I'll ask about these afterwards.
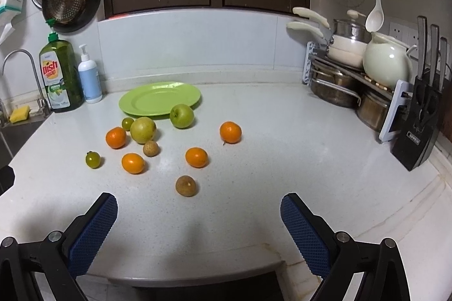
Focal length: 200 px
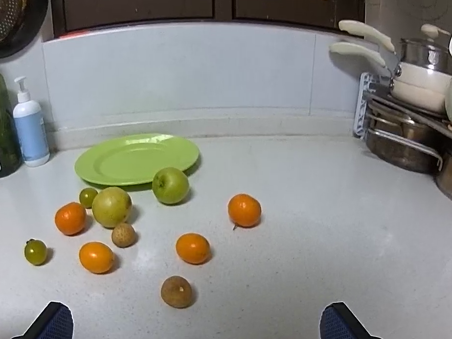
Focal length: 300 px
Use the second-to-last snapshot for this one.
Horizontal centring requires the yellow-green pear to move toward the right.
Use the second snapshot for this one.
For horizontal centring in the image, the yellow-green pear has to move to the right.
